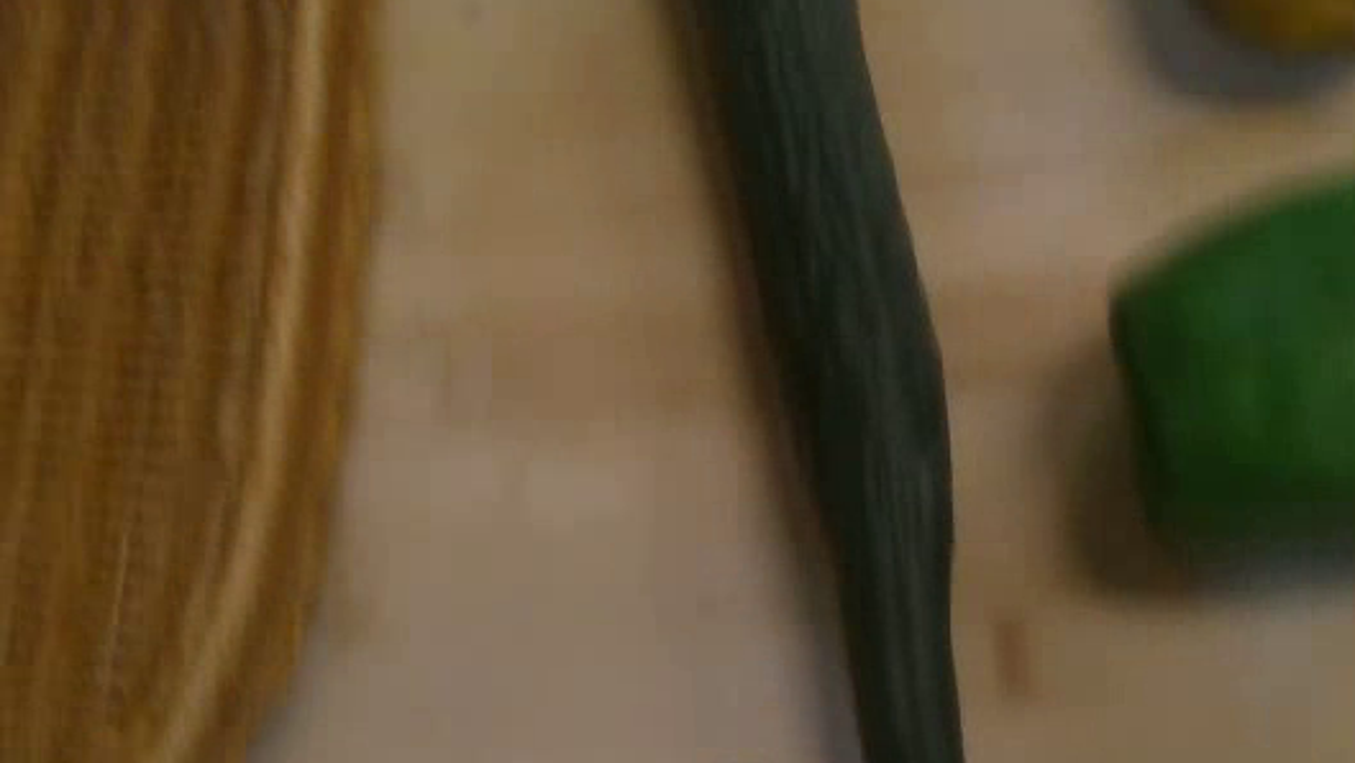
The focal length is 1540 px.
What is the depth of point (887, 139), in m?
0.357
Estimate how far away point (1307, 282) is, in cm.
28.8
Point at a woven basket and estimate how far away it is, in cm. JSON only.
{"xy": [154, 441], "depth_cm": 34.7}
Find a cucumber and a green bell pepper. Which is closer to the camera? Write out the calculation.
Cucumber: pixel (846, 416), depth ≈ 31.9 cm
Green bell pepper: pixel (1346, 352), depth ≈ 28.4 cm
Comparison: 28.4 < 31.9
Closer: green bell pepper
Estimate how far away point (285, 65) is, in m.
0.359
